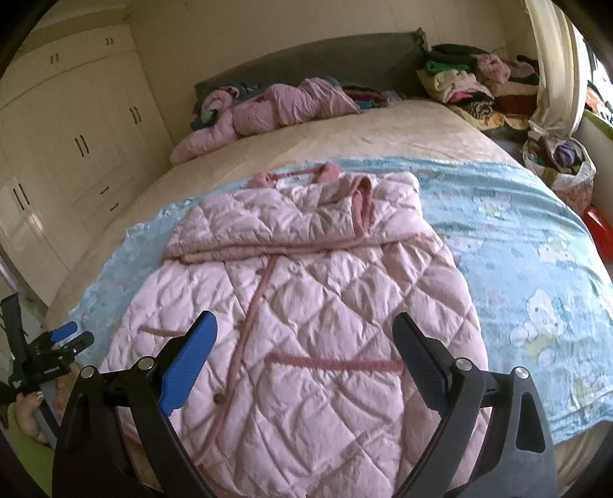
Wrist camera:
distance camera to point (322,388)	194 millimeters
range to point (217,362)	240 millimeters
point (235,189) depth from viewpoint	665 millimeters
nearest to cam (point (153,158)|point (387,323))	point (387,323)
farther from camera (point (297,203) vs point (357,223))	point (297,203)
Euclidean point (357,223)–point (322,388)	210 millimeters
